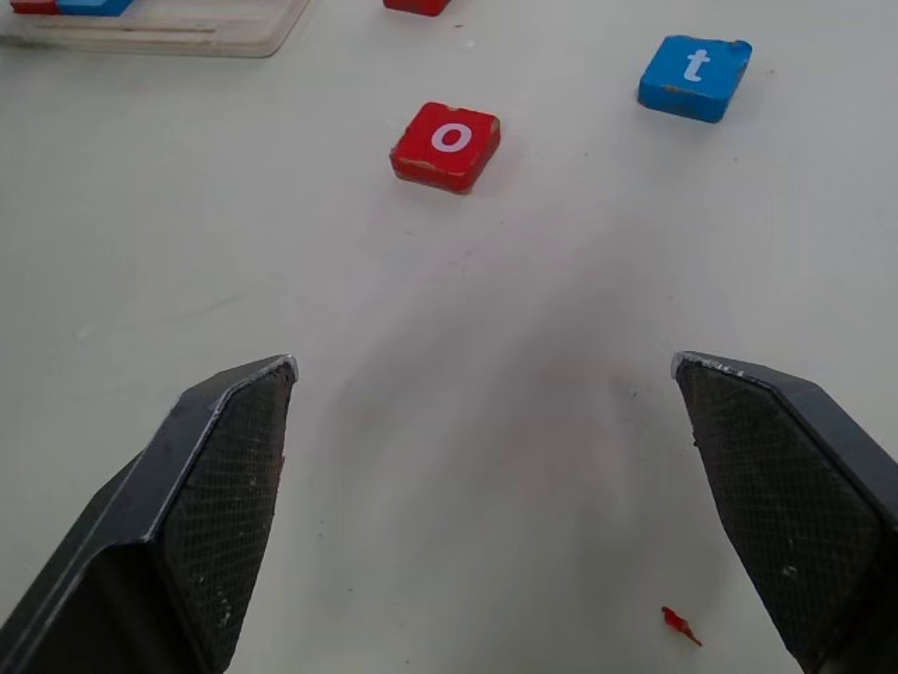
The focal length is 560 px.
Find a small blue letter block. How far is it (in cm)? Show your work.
Location: (691, 80)
Opposite edges: (649, 64), (737, 84)
Apparent span = sqrt((737 - 649)**2 + (84 - 64)**2) = 90 px
Physical span ~ 2.9 cm
Distance = focal length * physical span / apparent span = 560 * 2.9 / 90 = 18.0 cm
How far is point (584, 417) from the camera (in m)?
0.137
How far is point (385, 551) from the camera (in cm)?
12.7
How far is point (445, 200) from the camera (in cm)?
18.5
